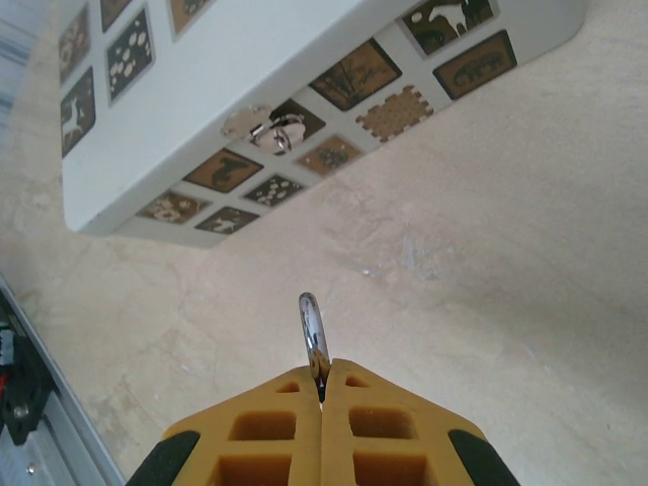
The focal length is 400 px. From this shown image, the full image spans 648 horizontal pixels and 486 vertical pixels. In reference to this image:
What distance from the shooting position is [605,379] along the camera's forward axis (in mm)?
135

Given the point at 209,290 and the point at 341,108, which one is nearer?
the point at 341,108

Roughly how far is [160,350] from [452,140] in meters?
0.231

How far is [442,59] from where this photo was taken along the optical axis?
0.150m

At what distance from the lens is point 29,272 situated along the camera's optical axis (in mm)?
425

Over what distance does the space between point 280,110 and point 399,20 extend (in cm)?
5.2

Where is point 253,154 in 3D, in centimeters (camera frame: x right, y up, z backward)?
(-3.0, 3.8, -17.7)

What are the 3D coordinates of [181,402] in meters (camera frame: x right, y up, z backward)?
(-0.090, -0.104, -0.255)

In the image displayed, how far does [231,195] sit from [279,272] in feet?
0.167

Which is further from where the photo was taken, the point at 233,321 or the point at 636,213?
the point at 233,321

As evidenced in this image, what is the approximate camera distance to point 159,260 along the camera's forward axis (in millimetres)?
292

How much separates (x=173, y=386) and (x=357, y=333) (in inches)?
5.70

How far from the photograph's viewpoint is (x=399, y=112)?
177mm

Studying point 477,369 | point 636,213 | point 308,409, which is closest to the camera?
point 308,409

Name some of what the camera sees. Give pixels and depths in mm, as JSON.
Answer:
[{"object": "metal hasp", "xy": [265, 127], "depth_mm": 159}]

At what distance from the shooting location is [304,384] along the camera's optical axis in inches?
3.22

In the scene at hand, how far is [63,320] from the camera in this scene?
365 mm

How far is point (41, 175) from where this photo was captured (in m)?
0.450
